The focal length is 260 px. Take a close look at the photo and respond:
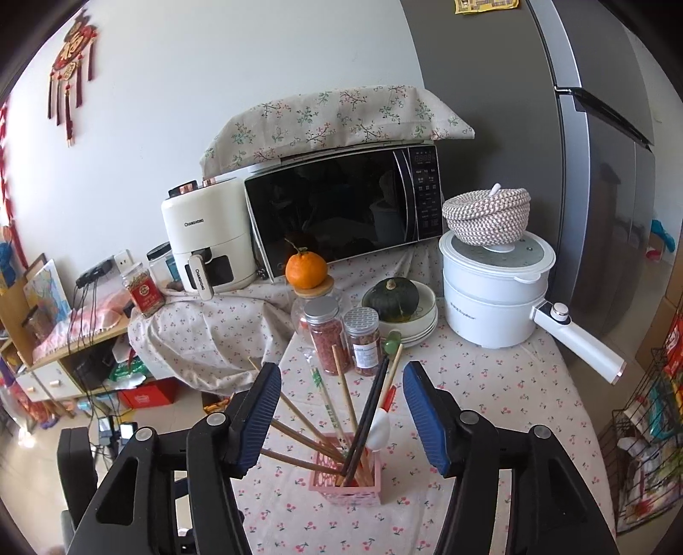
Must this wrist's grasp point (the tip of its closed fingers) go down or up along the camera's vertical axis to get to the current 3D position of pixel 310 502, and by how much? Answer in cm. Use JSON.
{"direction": "down", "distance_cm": 24.6}

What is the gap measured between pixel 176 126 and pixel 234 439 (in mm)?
969

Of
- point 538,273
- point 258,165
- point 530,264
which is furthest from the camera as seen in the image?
point 258,165

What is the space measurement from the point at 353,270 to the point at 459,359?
346 mm

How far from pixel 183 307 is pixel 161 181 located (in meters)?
0.470

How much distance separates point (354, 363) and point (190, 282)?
0.486 m

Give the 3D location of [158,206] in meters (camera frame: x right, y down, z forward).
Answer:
(-0.652, -0.331, 0.714)

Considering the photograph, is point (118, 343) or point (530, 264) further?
point (118, 343)

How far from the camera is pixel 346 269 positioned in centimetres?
66.5

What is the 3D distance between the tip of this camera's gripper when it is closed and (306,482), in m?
0.300

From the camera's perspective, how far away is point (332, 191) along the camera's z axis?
532mm

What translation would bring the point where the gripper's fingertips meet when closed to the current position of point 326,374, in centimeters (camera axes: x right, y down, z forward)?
(-3.4, 10.5, 36.1)

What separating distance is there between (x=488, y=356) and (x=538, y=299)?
0.146 metres

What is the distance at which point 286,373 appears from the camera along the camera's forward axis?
1.672 ft

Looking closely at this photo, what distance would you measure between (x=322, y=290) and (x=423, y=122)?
43.0 centimetres

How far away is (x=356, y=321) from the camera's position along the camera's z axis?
1.391 ft

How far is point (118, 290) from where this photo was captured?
28.93 inches

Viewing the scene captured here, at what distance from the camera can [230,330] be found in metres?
0.635

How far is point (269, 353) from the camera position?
2.236 feet

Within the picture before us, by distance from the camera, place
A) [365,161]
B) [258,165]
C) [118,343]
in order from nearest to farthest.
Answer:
1. [258,165]
2. [365,161]
3. [118,343]

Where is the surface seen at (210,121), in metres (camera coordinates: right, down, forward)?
(-0.432, -0.581, 0.626)

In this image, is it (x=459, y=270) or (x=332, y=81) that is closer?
(x=459, y=270)

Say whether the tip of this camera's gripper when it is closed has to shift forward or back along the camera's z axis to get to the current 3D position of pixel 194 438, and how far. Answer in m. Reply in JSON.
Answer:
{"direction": "back", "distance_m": 0.067}

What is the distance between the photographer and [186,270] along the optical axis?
600 millimetres

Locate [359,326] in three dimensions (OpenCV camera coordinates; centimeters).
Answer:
(2.6, 4.1, 41.4)

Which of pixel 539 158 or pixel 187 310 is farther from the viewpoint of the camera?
pixel 187 310

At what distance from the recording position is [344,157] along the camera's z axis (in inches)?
19.54
